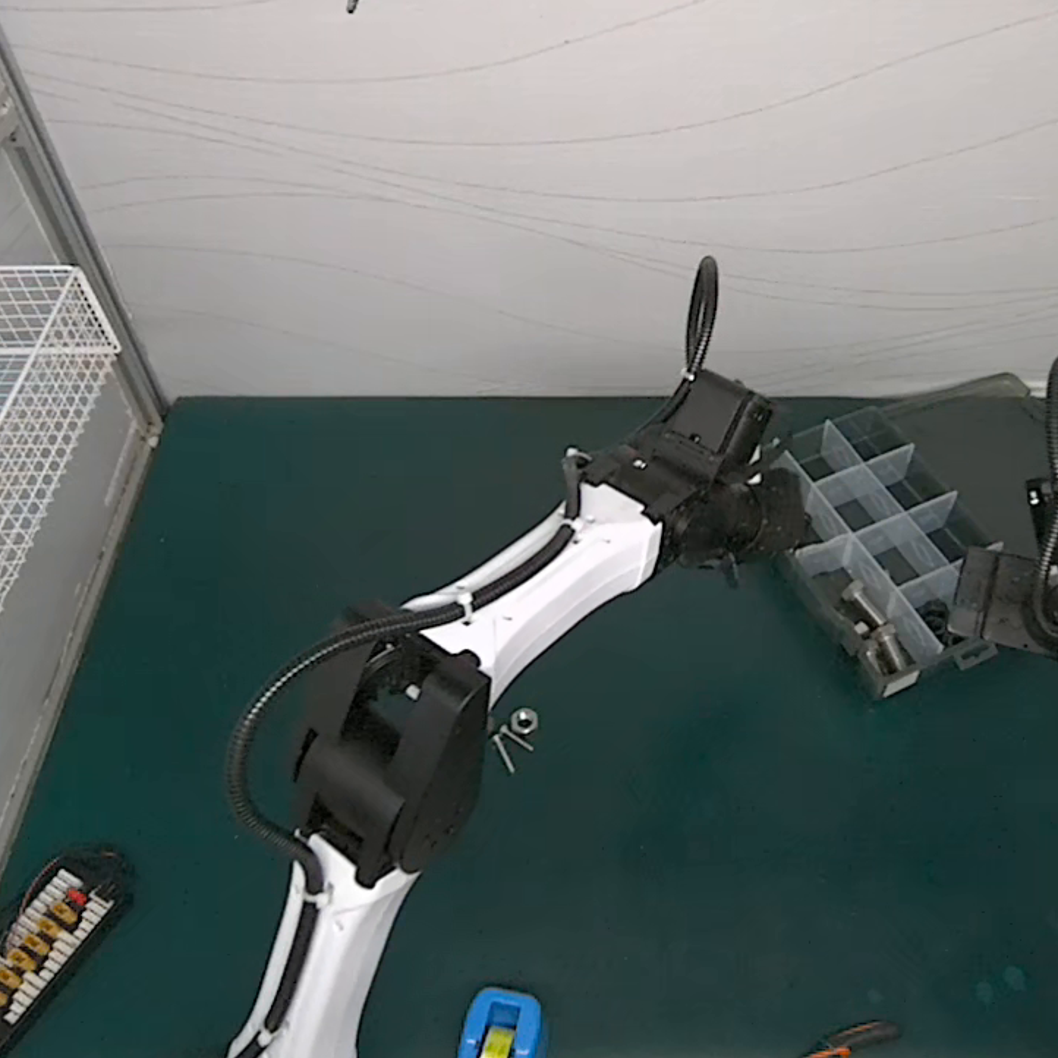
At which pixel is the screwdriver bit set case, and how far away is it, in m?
(75, 894), 0.862 m
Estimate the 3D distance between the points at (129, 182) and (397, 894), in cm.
78.4
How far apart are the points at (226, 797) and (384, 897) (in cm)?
11.7
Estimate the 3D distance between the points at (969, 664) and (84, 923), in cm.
77.8
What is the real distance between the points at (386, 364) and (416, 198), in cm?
23.2
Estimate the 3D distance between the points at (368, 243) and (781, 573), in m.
0.539
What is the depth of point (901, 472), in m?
1.170
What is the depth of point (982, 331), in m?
1.218
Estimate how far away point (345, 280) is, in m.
1.151
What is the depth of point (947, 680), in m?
0.979
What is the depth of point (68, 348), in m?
0.756
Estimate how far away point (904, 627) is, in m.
1.019
